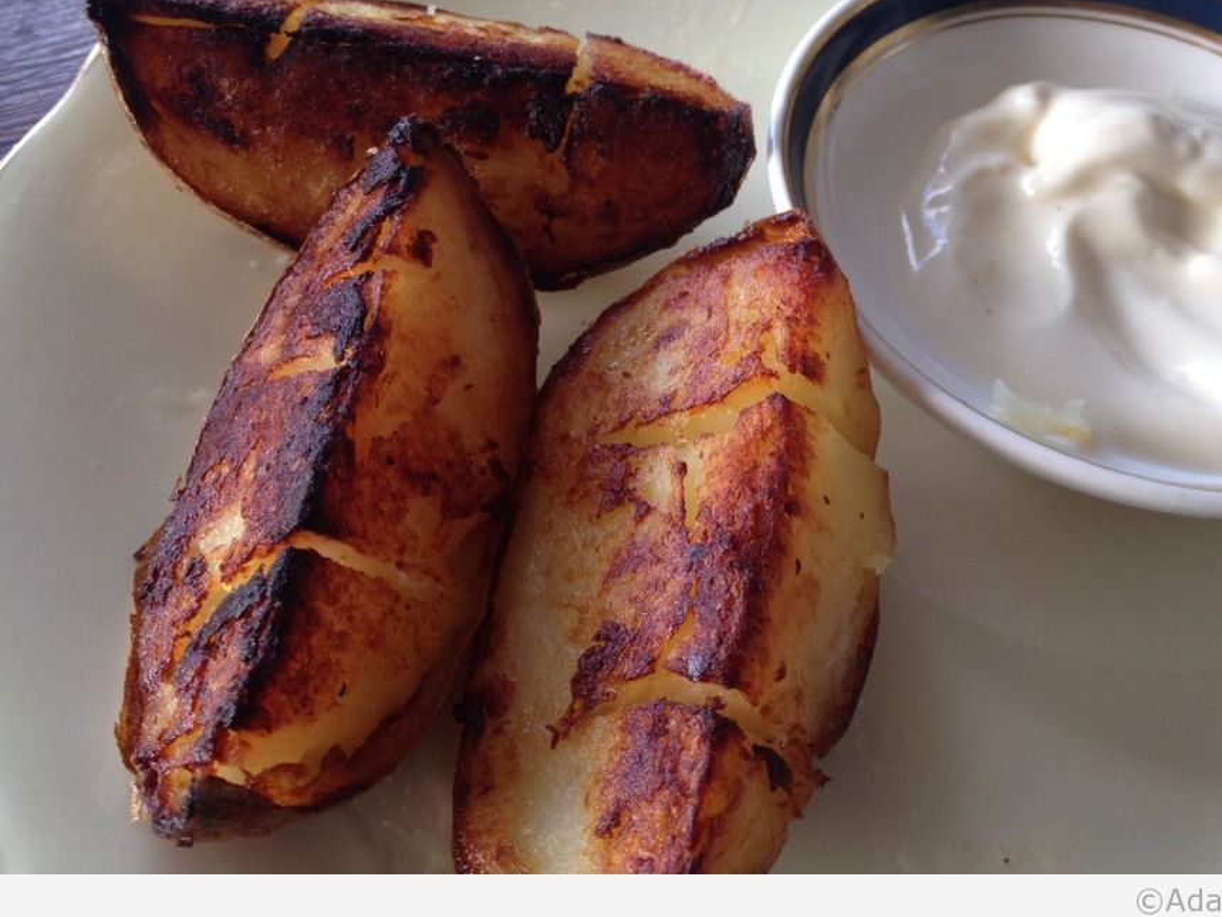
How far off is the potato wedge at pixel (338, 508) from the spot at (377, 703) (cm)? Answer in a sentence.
Between the spot at (377, 703) and the potato wedge at pixel (338, 508), the distance is 2.2 centimeters.
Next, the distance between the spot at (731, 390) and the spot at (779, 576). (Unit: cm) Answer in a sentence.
The distance of the spot at (731, 390) from the spot at (779, 576) is about 2.5 centimeters.
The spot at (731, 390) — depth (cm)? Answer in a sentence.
The distance from the camera to the spot at (731, 390) is 23.1 centimeters.
